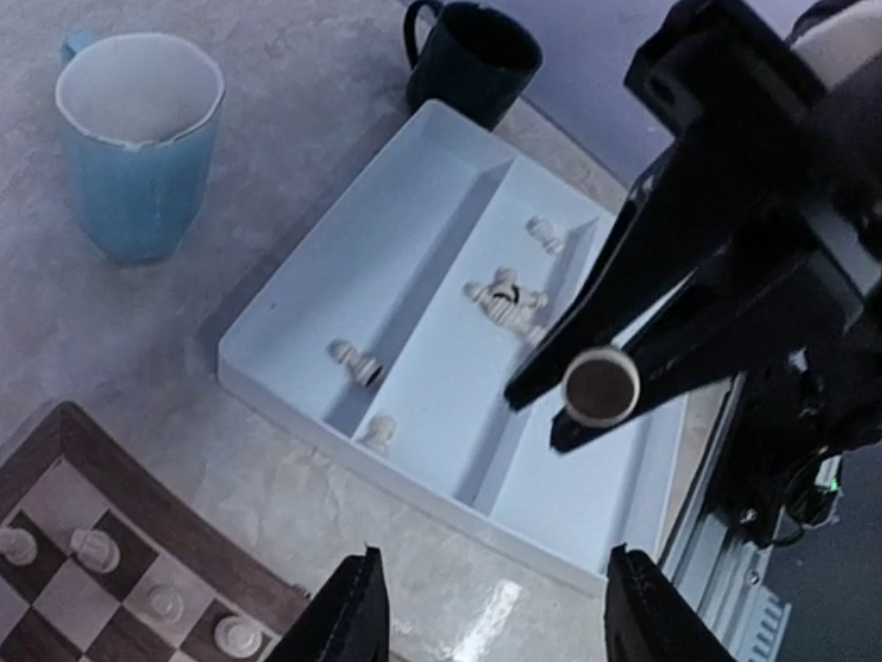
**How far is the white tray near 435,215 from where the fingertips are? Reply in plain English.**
Around 347mm, I'd say.

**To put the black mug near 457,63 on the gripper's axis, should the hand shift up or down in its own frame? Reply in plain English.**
Move the gripper up.

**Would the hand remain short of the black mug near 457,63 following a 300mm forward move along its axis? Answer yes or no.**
yes

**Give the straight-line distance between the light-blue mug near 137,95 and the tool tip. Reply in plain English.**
My estimate: 299mm.

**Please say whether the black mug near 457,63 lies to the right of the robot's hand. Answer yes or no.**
no

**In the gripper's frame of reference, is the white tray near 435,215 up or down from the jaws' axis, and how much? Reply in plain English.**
It's 56mm down in the gripper's frame.

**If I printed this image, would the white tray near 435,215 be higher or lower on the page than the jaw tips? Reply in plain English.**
The white tray near 435,215 is higher in the image.

